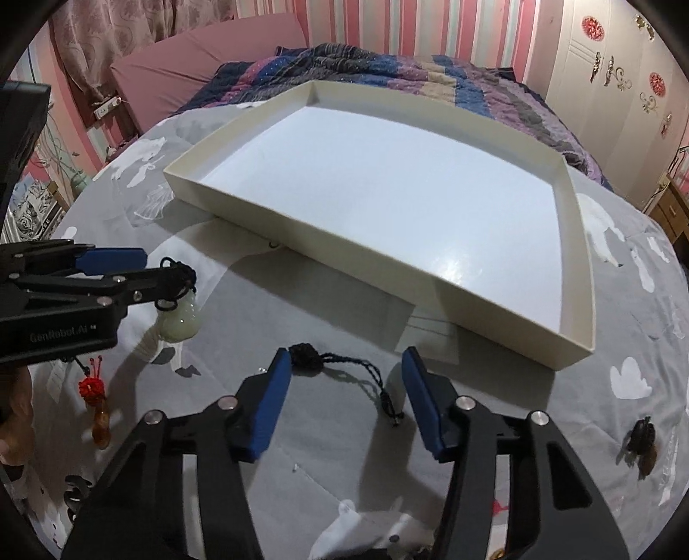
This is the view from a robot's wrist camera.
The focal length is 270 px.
The point at x=288, y=395 and the point at x=122, y=239 differ in depth, and the closer of them is the point at x=288, y=395.
For the black-corded charm located at x=308, y=356 versus the point at x=267, y=172, the deeper object is the point at x=267, y=172.
The distance between the lens and the point at x=201, y=368 is 0.127 metres.
The point at x=475, y=350 appears at a camera distance of 0.130 metres.
Given the point at x=139, y=253 and the point at x=392, y=76, the farther one from the lens is the point at x=392, y=76.
The 3D distance between the black-corded charm located at x=308, y=356 and the point at x=201, y=368 comes to 0.063 metres.
Going straight from the point at x=392, y=76 to the point at x=288, y=395 covers 1.490 metres.
